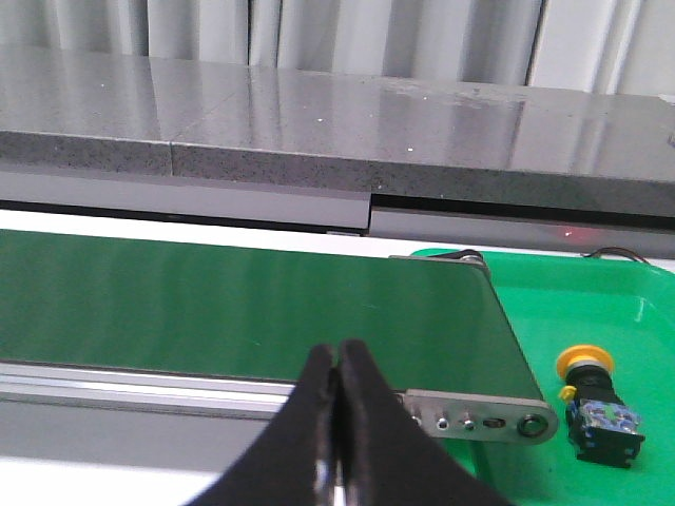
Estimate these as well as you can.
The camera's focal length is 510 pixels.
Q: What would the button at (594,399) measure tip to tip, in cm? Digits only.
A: 8.3
